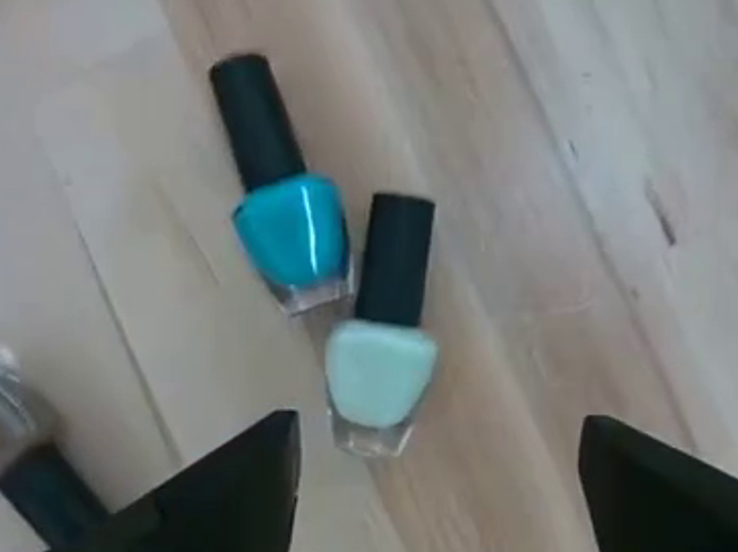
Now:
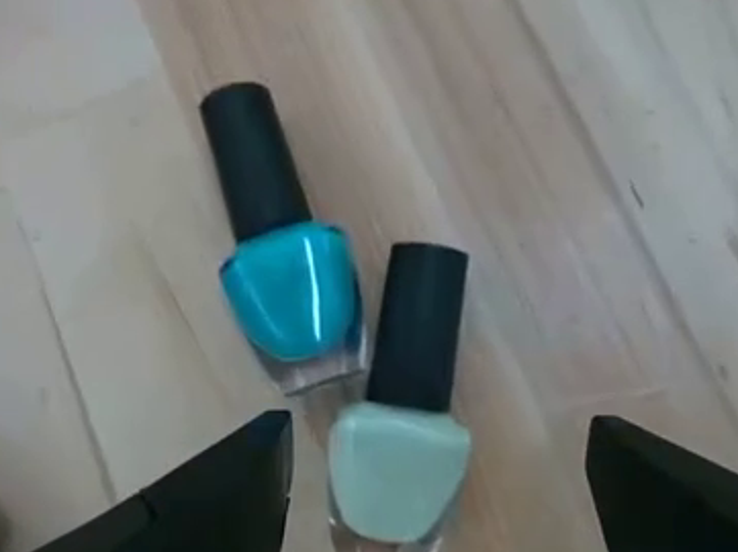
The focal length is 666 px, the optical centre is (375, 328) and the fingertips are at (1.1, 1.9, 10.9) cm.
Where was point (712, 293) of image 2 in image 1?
[629, 231]
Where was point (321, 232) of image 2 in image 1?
[316, 182]
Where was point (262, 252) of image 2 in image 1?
[267, 200]
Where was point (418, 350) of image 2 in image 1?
[395, 280]
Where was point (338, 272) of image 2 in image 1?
[330, 216]
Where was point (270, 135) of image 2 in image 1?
[271, 103]
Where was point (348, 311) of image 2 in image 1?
[338, 247]
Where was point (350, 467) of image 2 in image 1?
[343, 370]
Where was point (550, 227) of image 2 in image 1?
[503, 175]
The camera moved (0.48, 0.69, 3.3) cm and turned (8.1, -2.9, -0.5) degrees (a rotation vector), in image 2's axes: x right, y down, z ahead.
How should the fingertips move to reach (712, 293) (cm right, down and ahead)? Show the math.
Same point in image 1: (629, 231)
Lens distortion: small
With the camera's turn undone = (629, 231) rotated by (-8.1, 2.9, 0.5) degrees = (666, 327)
Shift in x = 666 - 712 = -46 px
Pixels from centre = 666 - 375 = 291 px
Depth = (focal length * move right - pixels from centre * move ahead) / shift = (666 * 0.48 - 291 * 3.3) / (-46) = (319.68 - 960.3) / (-46) = -640.62 / (-46) = 13.9 cm
Right of the camera = (x - centre x) * depth / focal length = (712 - 375) * 13.9 / 666 = 7.0 cm
Down from the camera = (y - centre y) * depth / focal length = (293 - 328) * 13.9 / 666 = -0.7 cm
Offset = (right, down, depth) - fingertips = (7.0, -0.7, 13.9) - (1.1, 1.9, 10.9) = (5.9, -2.6, 3.0) cm
Is that point where the fingertips would close? no
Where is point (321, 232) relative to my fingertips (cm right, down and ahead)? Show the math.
Same point in image 1: (316, 182)
Lens distortion: small
With the camera's turn undone = (316, 182) rotated by (-8.1, 2.9, 0.5) degrees = (352, 278)
Shift in y = 278 - 232 = 46 px
Pixels from centre = 278 - 328 = -50 px
Depth = (focal length * move down - pixels from centre * move ahead) / shift = (666 * 0.69 - (-50) * 3.3) / 46 = (459.54 - (-165)) / 46 = 624.54 / 46 = 13.6 cm
Right of the camera = (x - centre x) * depth / focal length = (321 - 375) * 13.6 / 666 = -1.1 cm
Down from the camera = (y - centre y) * depth / focal length = (232 - 328) * 13.6 / 666 = -2.0 cm
Offset = (right, down, depth) - fingertips = (-1.1, -2.0, 13.6) - (1.1, 1.9, 10.9) = (-2.2, -3.9, 2.7) cm
Is that point where the fingertips would close? no
